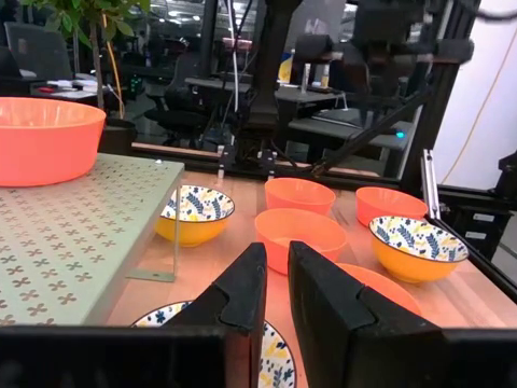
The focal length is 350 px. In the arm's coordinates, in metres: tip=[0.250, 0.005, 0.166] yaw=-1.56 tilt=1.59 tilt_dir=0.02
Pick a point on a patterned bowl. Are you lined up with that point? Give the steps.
Patterned bowl: at (206, 209)
Spot straight below the gripper: (257, 371)
Gap right in the picture ≈ -0.050 m
Gap up in the picture ≈ 0.352 m
Picture right, in the arm's axes = (cos(yaw), sin(yaw)) = (cos(-1.56), sin(-1.56)) = (0.011, -1.000)
Picture up, in the arm's axes = (-sin(yaw), cos(yaw)) = (1.000, 0.011)
Move = gap right * picture right + gap up * picture up = -0.050 * (0.011, -1.000) + 0.352 * (1.000, 0.011) = (0.351, 0.054) m
New position = tip + move = (0.250, 0.005) + (0.351, 0.054) = (0.601, 0.059) m
Distance to move = sqrt(0.351^2 + 0.054^2) = 0.355 m
Lined up (within 0.02 m)? 0.355 >= 0.02, so no
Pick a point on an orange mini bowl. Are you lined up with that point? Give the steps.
Orange mini bowl: at (17, 141)
Spot straight below the gripper: (257, 371)
Gap right in the picture ≈ -0.165 m
Gap up in the picture ≈ 0.133 m
Picture right, in the arm's axes = (cos(yaw), sin(yaw)) = (cos(-1.56), sin(-1.56)) = (0.011, -1.000)
Picture up, in the arm's axes = (-sin(yaw), cos(yaw)) = (1.000, 0.011)
Move = gap right * picture right + gap up * picture up = -0.165 * (0.011, -1.000) + 0.133 * (1.000, 0.011) = (0.131, 0.166) m
New position = tip + move = (0.250, 0.005) + (0.131, 0.166) = (0.381, 0.171) m
Distance to move = sqrt(0.131^2 + 0.166^2) = 0.211 m
Lined up (within 0.02 m)? 0.211 >= 0.02, so no
